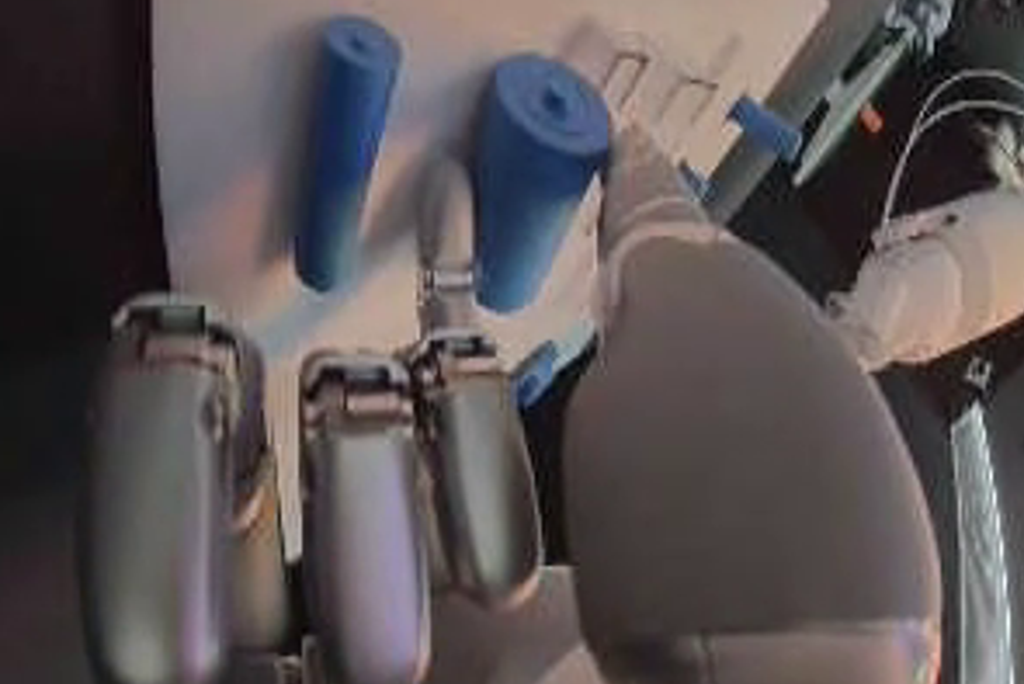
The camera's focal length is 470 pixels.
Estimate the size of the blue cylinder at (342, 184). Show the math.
Actual size ≈ 4.8 cm
Edge pixels: (329, 291), (364, 19)
Size in pixels = √((364 − 329)² + (291 − 19)²) = 274 px
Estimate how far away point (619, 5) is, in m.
0.129
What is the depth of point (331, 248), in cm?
9.3
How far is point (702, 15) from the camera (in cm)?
16.7
